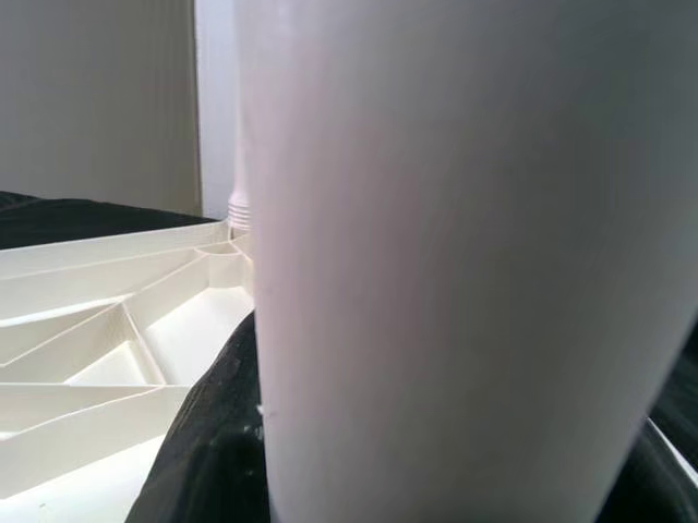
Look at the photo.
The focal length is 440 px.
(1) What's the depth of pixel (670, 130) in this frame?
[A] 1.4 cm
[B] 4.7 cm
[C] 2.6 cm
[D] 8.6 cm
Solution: [B] 4.7 cm
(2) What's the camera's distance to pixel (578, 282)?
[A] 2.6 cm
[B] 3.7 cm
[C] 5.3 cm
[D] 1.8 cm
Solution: [C] 5.3 cm
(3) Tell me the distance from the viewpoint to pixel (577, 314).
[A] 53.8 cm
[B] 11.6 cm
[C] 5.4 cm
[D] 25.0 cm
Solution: [C] 5.4 cm
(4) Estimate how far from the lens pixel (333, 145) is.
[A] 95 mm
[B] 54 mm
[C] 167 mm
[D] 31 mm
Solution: [B] 54 mm
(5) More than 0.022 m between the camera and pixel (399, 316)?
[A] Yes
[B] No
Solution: [A] Yes
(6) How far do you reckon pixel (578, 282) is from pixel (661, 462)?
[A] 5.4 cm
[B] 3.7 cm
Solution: [B] 3.7 cm
